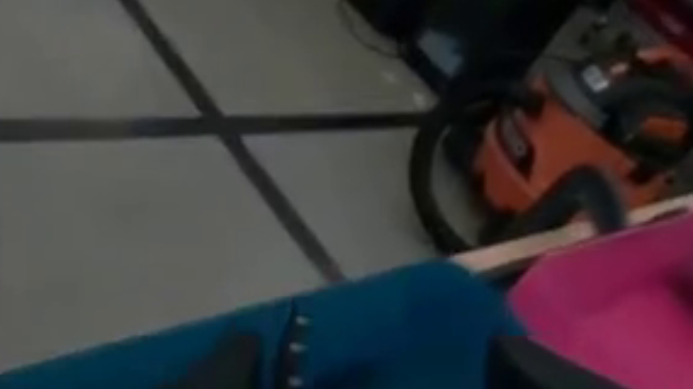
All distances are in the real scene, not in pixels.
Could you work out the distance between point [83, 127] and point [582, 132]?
Straight line: 118.8 cm.
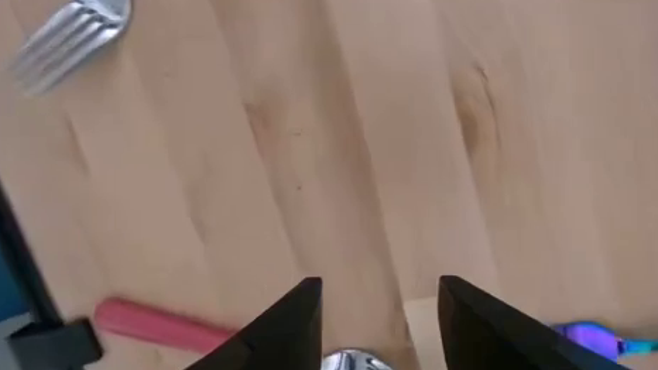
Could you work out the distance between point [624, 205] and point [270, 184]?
Straight line: 15.2 cm.
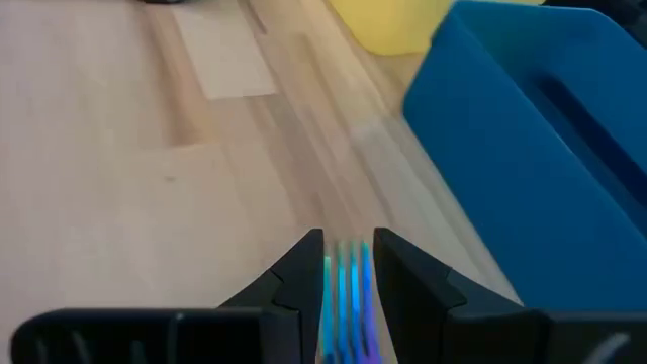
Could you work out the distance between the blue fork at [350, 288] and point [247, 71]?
Straight line: 13.2 cm.
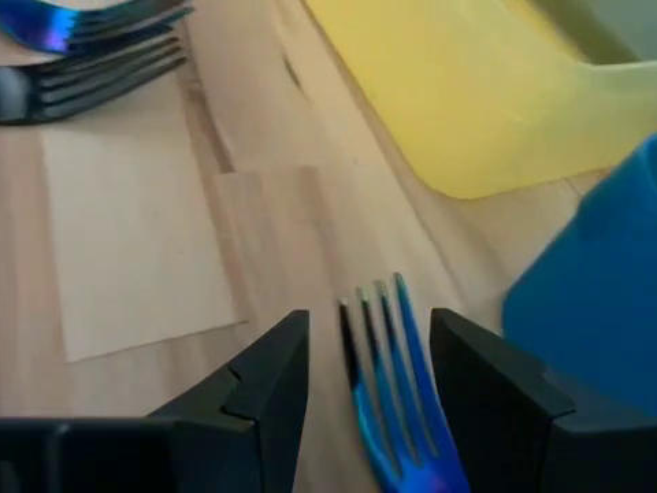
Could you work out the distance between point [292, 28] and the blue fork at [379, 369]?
Straight line: 15.2 cm.
